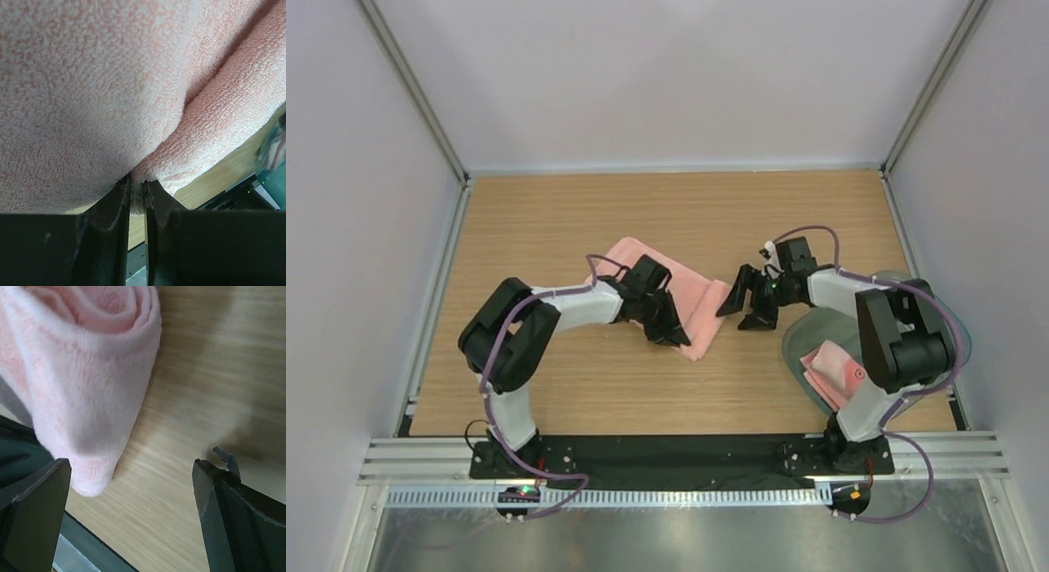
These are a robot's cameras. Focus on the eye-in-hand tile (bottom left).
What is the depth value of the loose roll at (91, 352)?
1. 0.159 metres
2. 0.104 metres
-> 2
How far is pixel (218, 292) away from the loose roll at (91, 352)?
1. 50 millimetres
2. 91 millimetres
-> 1
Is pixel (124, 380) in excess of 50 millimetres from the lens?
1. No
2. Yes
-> 2
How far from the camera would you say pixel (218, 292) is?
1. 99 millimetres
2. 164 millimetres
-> 1
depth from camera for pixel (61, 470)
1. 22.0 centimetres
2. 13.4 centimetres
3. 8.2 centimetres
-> 2
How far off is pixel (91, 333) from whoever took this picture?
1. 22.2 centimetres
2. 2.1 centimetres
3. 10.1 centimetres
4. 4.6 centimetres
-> 3
